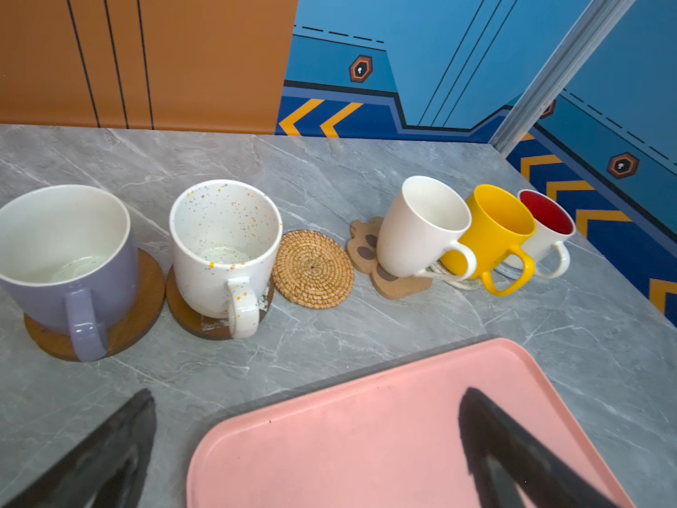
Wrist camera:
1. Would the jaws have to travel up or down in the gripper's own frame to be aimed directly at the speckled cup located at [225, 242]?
down
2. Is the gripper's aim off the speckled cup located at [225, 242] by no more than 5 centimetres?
no
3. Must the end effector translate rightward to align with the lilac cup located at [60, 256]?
no
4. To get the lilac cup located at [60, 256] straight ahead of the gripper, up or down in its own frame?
down
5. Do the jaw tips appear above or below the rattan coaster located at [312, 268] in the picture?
below
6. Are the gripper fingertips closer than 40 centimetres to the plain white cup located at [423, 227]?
yes
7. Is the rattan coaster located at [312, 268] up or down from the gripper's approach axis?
down
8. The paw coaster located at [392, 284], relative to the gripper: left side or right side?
right
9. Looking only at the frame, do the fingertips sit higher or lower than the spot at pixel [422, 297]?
lower
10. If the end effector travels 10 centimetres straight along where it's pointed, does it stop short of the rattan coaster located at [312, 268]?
yes
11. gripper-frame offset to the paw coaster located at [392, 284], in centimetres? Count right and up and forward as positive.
11, -14, 26
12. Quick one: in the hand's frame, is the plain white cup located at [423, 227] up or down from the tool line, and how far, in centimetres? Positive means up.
-5
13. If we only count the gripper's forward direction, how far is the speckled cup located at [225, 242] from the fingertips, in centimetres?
23
